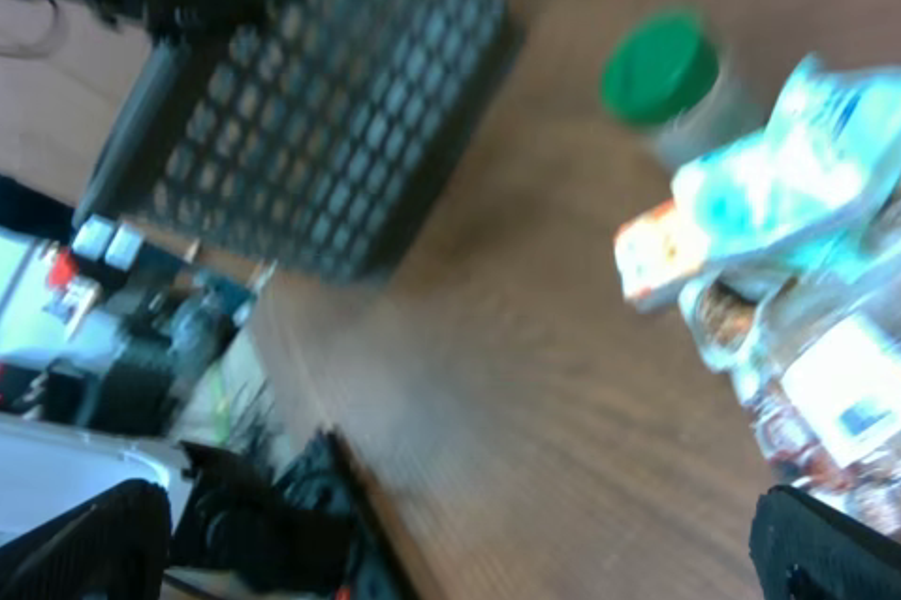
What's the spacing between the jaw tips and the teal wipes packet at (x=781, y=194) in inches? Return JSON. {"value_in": 9.3}
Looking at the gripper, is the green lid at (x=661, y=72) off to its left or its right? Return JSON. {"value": "right"}
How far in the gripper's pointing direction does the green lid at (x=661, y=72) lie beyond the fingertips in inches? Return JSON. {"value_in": 10.8}
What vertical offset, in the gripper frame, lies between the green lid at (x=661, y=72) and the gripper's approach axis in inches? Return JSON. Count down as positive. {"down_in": -1.6}
